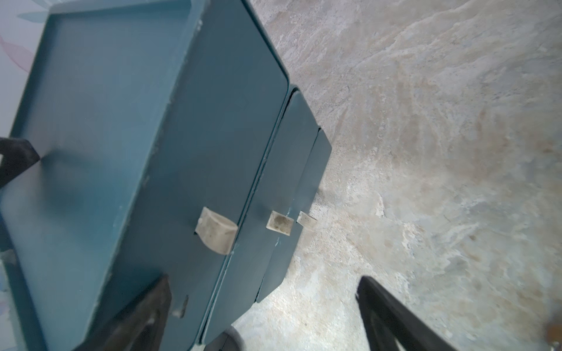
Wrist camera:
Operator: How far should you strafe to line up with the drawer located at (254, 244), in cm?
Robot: 1.3 cm left.
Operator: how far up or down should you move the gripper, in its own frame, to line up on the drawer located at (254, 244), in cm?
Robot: 2.8 cm down.
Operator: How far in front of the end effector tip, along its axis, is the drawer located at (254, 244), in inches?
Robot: 2.2 in.
